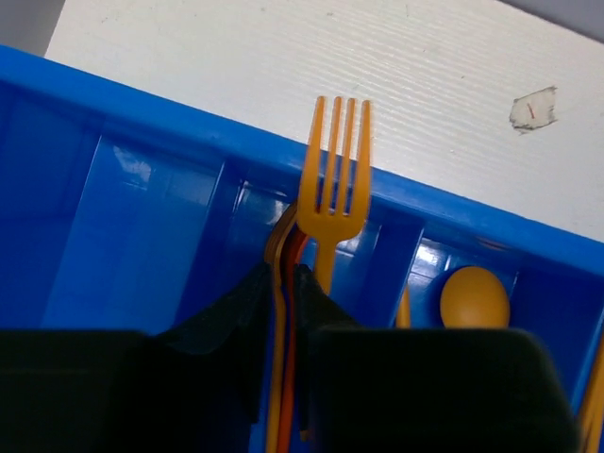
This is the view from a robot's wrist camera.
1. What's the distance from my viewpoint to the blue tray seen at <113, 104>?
Approximately 12.1 cm
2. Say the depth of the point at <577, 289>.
Approximately 16.1 cm
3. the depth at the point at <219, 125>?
Approximately 12.1 cm
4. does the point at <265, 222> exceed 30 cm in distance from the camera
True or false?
False
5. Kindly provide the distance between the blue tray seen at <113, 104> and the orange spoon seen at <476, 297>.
Approximately 18.7 cm
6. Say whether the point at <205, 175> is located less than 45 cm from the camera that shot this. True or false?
True
